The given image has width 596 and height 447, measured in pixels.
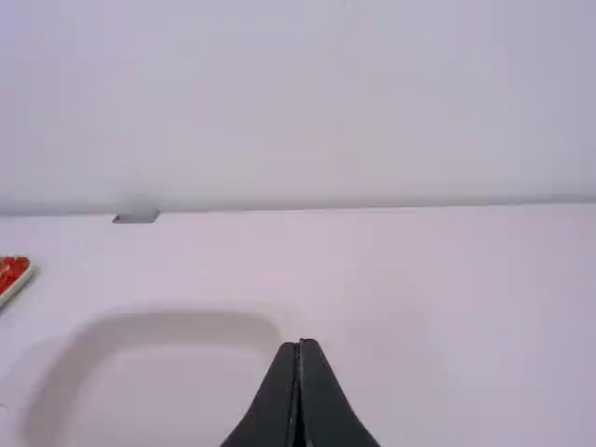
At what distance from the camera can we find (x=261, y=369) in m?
0.320

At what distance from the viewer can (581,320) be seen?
369mm

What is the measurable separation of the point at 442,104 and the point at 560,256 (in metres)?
0.261

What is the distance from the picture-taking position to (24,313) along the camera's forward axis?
385 mm

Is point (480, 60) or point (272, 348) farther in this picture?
point (480, 60)

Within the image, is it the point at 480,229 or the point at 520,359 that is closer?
the point at 520,359

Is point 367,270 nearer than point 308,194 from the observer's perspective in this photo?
Yes

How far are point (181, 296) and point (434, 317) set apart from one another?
274mm

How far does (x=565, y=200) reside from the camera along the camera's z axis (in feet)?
2.007

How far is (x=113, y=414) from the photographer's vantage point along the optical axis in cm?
28.5

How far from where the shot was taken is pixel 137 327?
336 mm

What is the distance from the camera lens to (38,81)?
0.501 metres

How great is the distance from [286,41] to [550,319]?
0.456 m

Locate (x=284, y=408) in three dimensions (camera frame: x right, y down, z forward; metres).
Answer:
(-0.002, 0.031, 0.062)

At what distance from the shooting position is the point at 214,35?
481 millimetres

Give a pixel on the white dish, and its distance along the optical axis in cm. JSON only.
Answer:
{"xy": [15, 280], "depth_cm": 41.2}

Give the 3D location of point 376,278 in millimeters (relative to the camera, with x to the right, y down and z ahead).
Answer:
(91, 60, 430)

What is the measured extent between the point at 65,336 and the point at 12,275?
181 mm
